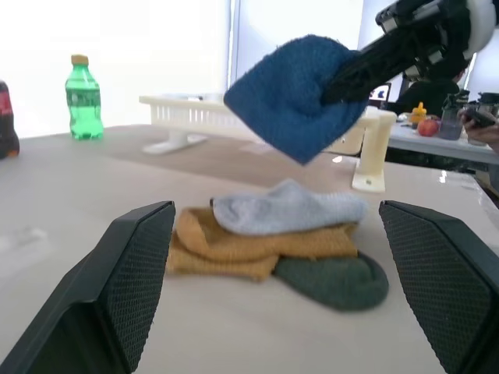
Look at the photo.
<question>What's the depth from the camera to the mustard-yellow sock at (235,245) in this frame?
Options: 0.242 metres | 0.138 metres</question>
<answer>0.242 metres</answer>
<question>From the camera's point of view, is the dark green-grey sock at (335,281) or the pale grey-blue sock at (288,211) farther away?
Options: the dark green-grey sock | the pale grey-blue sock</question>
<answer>the pale grey-blue sock</answer>
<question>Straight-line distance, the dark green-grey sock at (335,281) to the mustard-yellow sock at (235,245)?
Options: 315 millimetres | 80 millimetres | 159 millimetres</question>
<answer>80 millimetres</answer>
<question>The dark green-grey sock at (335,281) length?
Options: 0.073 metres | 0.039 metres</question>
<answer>0.073 metres</answer>
